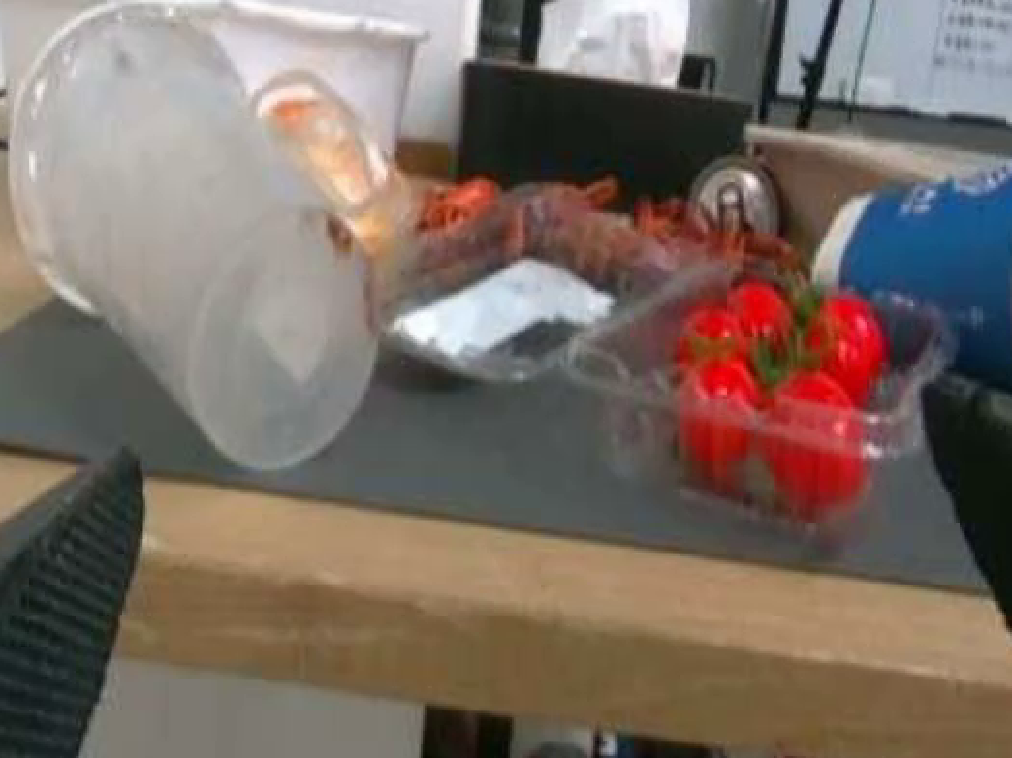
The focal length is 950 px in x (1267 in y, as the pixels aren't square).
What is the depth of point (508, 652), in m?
0.21
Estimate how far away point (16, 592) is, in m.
0.09
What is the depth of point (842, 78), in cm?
249.2
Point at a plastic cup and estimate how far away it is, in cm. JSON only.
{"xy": [167, 220], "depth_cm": 24.7}
